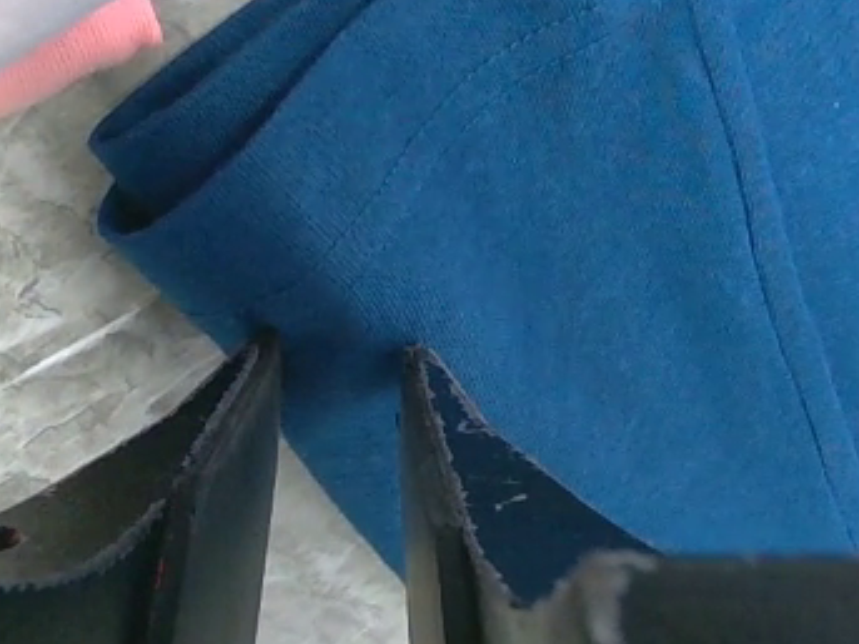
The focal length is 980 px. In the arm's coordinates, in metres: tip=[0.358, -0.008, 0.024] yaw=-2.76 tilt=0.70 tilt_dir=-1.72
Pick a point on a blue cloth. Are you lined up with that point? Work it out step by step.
Blue cloth: pixel (740, 111)
Spot straight below the gripper: (328, 355)
Gap right in the picture: about 0.078 m
Gap up in the picture: about 0.033 m
Picture right, in the arm's axes = (cos(yaw), sin(yaw)) = (cos(-2.76), sin(-2.76)) = (-0.928, -0.372)
Picture up, in the arm's axes = (-sin(yaw), cos(yaw)) = (0.372, -0.928)
Move = gap right * picture right + gap up * picture up = 0.078 * (-0.928, -0.372) + 0.033 * (0.372, -0.928) = (-0.060, -0.060) m
Target = tip + move = (0.358, -0.008) + (-0.060, -0.060) = (0.298, -0.068) m
Length of the move = sqrt((-0.060)^2 + (-0.060)^2) = 0.085 m
Lined up (within 0.02 m)? 0.085 >= 0.02, so no
